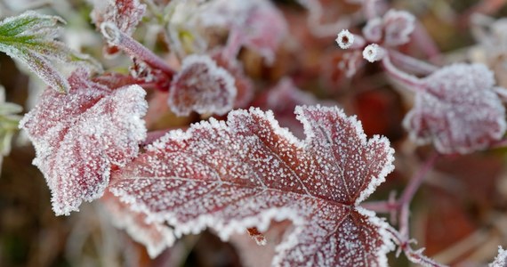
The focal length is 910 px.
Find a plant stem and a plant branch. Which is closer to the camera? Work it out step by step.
Plant stem: pixel (412, 193), depth ≈ 21.8 cm
Plant branch: pixel (133, 48), depth ≈ 18.1 cm
Compare the depths: 18.1 < 21.8
Closer: plant branch
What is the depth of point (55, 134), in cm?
17.7
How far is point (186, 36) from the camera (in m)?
0.222
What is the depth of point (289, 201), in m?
0.171
